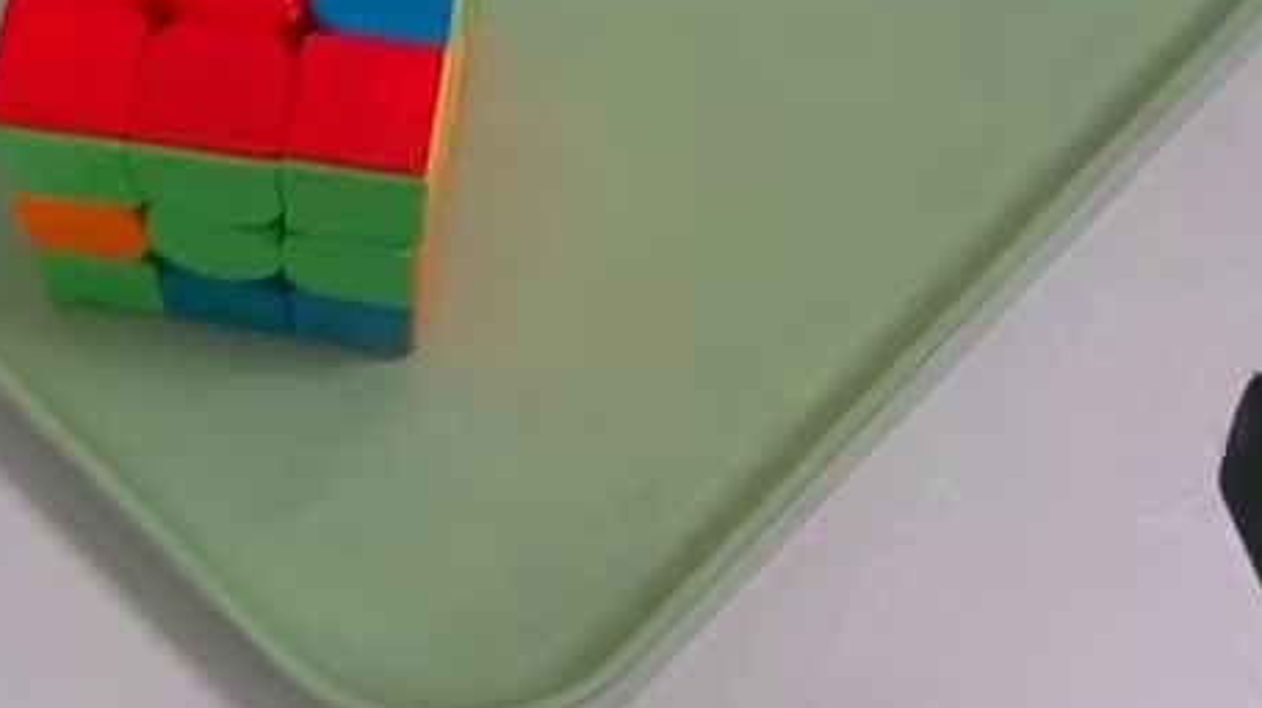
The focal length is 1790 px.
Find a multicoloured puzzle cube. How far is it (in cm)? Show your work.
Location: (214, 109)
Endpoints: (3, 10), (453, 82)
Apparent size = √((453 − 3)² + (82 − 10)²) = 456 px
Actual size ≈ 5.6 cm
Distance = focal length × actual size ÷ apparent size = 1790 × 5.6 ÷ 456 = 22.0 cm
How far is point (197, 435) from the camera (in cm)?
26.1
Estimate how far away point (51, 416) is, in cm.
25.2
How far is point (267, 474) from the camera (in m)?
0.259
